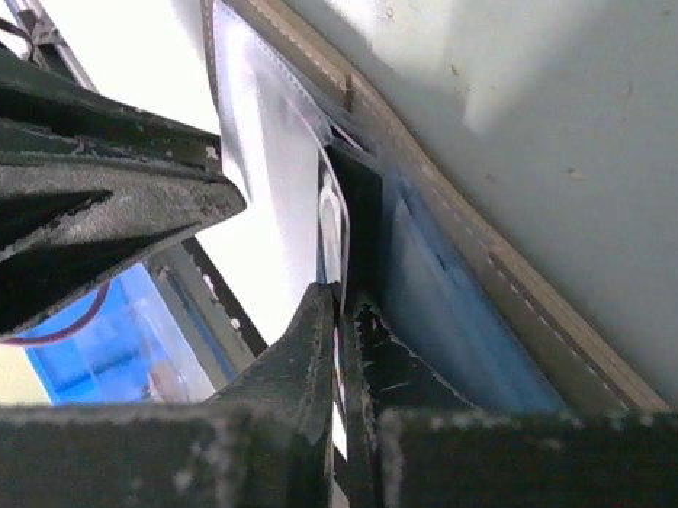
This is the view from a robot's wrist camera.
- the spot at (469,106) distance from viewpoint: 3.8 in
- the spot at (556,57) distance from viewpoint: 3.1 in
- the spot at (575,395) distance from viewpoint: 3.8 in
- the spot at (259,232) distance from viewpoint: 8.1 in
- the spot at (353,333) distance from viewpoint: 4.4 in
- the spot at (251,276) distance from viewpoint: 9.3 in
